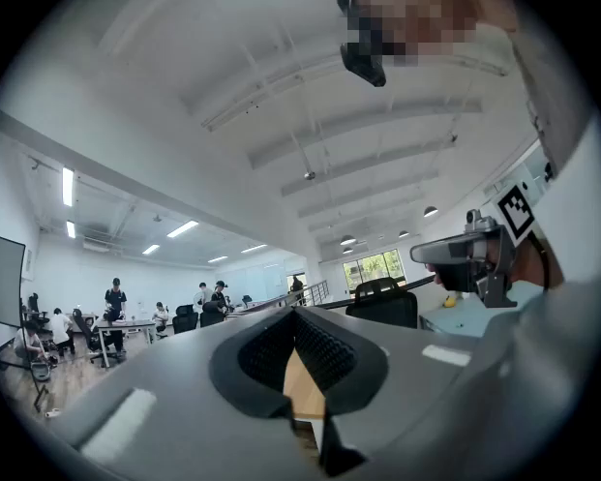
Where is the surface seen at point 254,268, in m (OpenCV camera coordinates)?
(-2.129, 1.299, 6.459)

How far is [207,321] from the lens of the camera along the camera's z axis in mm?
1821

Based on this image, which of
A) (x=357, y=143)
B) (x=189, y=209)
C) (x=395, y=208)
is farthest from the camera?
(x=395, y=208)

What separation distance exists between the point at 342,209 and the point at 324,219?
2.974 feet

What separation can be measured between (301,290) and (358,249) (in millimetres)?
4022

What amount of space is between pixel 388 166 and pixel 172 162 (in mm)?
5023

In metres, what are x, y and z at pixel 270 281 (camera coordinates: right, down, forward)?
(-1.312, 1.794, 6.213)

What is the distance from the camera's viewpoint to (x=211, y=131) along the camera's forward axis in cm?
160.9

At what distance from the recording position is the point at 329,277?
6.995m

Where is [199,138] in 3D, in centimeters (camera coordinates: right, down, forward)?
(-132.1, -134.3, 144.2)

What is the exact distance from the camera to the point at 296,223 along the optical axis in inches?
203.55

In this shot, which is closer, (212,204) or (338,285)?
(212,204)

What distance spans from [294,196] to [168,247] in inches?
215.54

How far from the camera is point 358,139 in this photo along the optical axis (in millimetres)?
2765

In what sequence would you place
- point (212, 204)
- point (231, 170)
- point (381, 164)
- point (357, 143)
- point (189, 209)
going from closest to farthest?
point (189, 209)
point (212, 204)
point (231, 170)
point (357, 143)
point (381, 164)

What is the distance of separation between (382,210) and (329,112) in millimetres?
4976

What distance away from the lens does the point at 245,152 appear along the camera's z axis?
2.449m

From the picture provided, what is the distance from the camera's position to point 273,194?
11.929 feet

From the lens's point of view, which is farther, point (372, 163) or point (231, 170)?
point (372, 163)

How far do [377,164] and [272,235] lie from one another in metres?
3.348

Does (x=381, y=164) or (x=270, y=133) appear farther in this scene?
(x=381, y=164)

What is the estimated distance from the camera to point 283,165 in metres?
3.157

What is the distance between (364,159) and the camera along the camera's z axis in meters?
3.436
